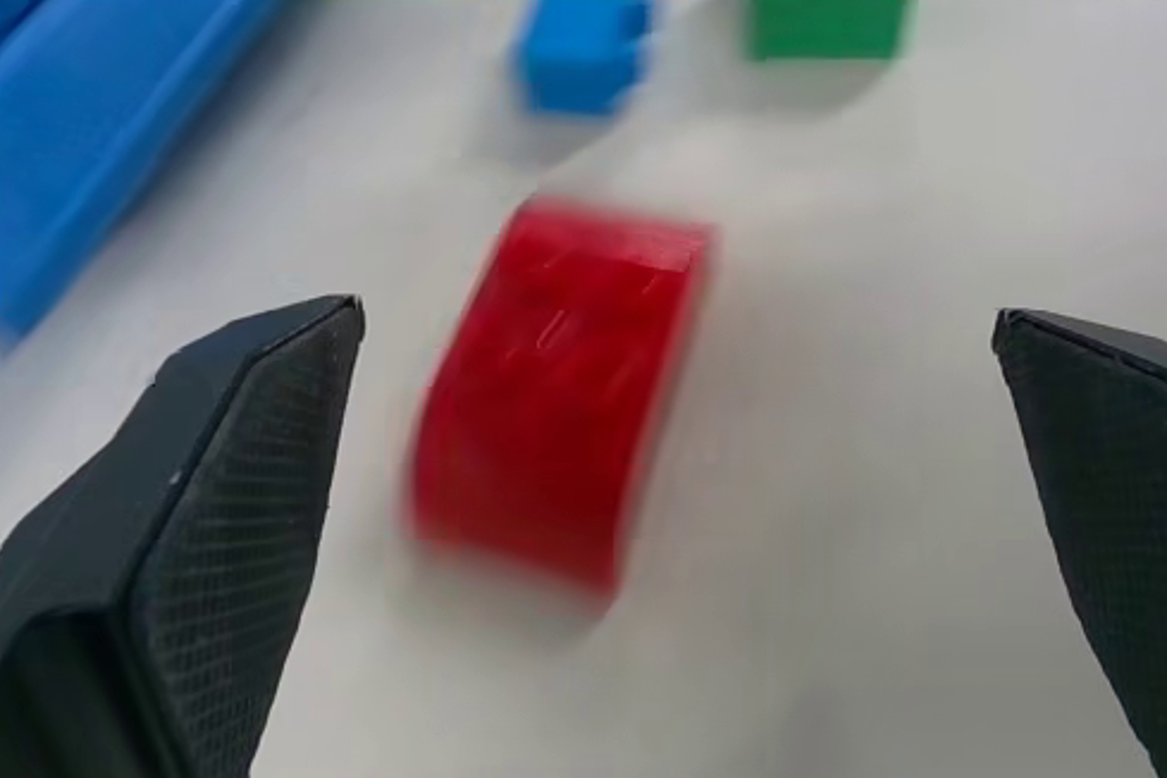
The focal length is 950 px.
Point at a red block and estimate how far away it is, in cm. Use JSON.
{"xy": [542, 414], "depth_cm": 13.1}
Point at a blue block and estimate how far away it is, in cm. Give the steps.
Pixel: (578, 56)
Opposite edges: (525, 31), (643, 40)
Apparent size = sqrt((643 - 525)^2 + (40 - 31)^2) = 118 px
Real size ≈ 2.4 cm
Distance from the camera = focal length * real size / apparent size = 950 * 2.4 / 118 = 19.3 cm
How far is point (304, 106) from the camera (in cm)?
20.2
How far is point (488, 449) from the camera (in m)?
0.13
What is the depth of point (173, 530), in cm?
6.2
